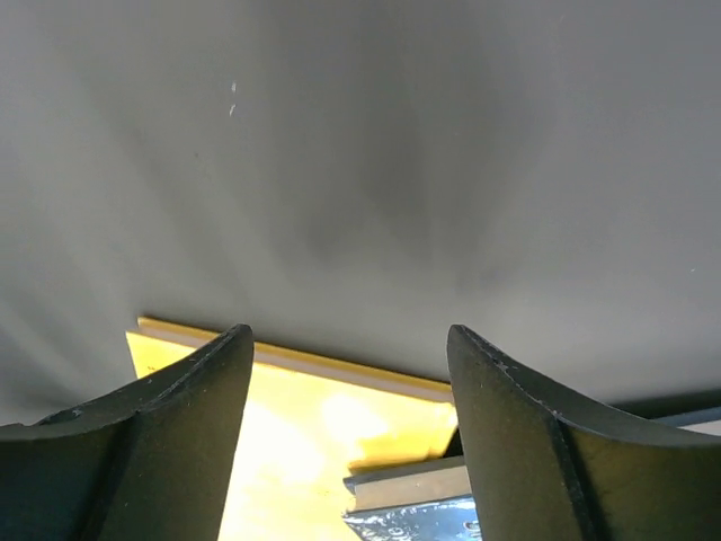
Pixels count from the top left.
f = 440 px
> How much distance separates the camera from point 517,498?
Roughly 9 cm
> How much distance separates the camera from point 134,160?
Roughly 16 cm
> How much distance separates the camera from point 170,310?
Roughly 20 cm
